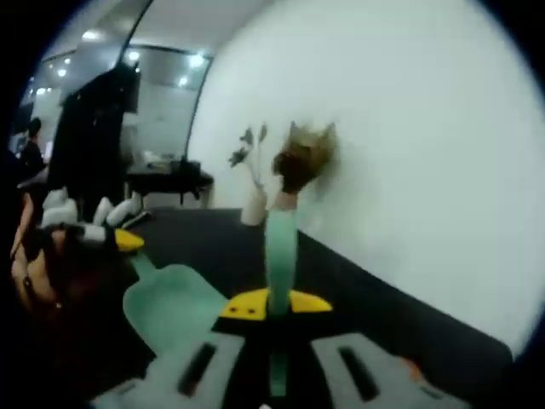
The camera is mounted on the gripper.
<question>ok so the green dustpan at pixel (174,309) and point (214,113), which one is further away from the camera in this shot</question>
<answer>That would be point (214,113).</answer>
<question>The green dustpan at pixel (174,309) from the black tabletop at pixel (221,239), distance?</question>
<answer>About 0.265 metres, straight-line.</answer>
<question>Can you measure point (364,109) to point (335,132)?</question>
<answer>I get 0.120 metres.</answer>
